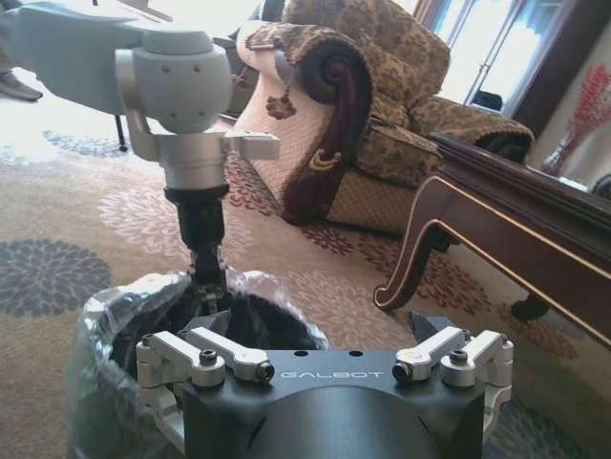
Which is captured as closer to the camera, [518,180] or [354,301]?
[518,180]

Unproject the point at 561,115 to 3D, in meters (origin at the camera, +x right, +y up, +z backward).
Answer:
(1.968, 0.879, -2.786)

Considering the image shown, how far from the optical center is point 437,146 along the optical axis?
37.72 inches

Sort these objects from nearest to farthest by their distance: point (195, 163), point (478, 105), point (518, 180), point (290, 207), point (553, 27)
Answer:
point (195, 163) < point (518, 180) < point (290, 207) < point (553, 27) < point (478, 105)

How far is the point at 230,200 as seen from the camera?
143.0cm

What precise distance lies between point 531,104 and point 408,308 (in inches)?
93.38

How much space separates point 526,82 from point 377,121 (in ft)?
6.335

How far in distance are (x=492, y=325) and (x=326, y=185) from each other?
76.2 cm

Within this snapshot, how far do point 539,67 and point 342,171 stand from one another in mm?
2133

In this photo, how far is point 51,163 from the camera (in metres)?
1.165

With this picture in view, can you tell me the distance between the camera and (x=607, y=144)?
250.1cm

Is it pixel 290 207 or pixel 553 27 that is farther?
pixel 553 27

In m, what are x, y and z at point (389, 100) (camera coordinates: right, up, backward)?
(0.426, 0.631, -1.795)

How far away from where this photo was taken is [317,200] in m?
1.421

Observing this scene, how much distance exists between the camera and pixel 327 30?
1.165 metres

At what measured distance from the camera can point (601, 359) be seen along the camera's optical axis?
4.503 ft

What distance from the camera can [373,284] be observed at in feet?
4.059

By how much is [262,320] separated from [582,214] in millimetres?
594

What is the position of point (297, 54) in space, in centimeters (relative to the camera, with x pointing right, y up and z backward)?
(-1.0, 55.0, -115.0)

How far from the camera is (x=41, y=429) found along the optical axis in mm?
479

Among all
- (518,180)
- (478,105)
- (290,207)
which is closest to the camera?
(518,180)

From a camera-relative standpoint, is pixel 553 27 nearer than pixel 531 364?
No

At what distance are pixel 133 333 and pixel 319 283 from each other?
801mm
